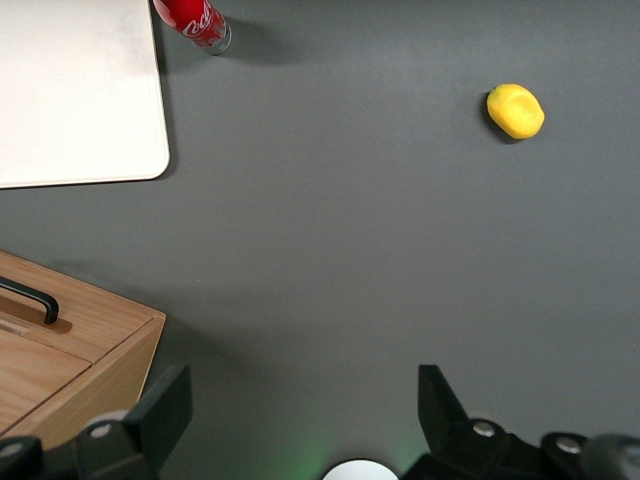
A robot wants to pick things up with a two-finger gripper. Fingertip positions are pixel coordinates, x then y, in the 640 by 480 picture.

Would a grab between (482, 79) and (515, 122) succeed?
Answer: No

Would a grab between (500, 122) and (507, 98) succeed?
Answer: No

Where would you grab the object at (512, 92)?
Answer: [[485, 133], [534, 91]]

